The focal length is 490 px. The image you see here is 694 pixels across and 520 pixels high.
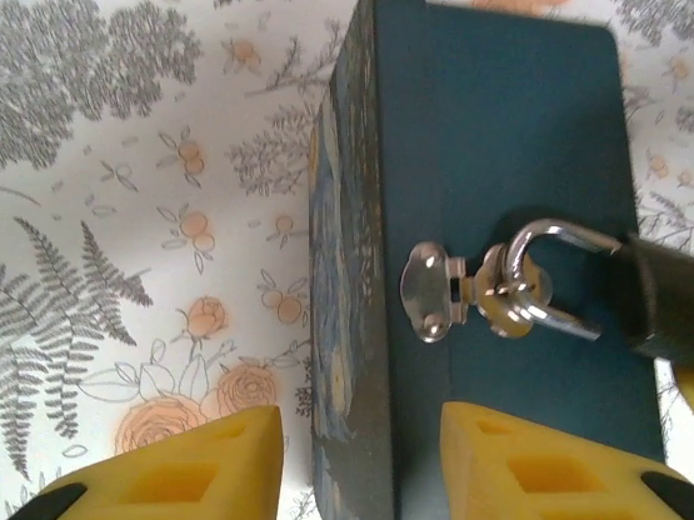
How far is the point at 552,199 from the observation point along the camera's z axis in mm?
129

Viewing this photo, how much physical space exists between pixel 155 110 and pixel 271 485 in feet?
0.680

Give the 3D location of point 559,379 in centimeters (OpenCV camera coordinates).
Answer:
(5.3, 3.0, 12.2)

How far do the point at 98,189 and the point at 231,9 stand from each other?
0.116 metres

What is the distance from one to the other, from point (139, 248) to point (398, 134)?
156 millimetres

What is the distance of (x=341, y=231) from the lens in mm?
159

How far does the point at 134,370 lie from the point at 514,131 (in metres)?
0.188

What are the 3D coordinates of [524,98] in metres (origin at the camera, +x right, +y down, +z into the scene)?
(0.049, -0.045, 0.133)

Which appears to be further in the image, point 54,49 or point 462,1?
point 462,1

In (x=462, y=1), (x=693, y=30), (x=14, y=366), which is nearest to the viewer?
(x=14, y=366)

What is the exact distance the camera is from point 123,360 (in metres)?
0.221

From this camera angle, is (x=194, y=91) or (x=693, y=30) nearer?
(x=194, y=91)

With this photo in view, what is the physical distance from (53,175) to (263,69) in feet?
0.373

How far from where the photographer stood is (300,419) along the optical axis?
0.231m

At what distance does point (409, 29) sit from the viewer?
12.6 cm

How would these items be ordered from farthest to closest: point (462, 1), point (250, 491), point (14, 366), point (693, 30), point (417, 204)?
point (693, 30)
point (462, 1)
point (14, 366)
point (417, 204)
point (250, 491)

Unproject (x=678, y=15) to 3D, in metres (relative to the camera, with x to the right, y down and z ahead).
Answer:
(0.214, -0.158, 0.304)

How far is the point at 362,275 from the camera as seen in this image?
0.438 feet

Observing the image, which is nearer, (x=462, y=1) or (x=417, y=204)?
(x=417, y=204)

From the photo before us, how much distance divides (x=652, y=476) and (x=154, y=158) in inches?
9.10

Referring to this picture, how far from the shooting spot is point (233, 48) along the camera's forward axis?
250 mm

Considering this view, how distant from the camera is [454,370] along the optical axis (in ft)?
0.385

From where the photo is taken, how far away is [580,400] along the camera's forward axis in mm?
122
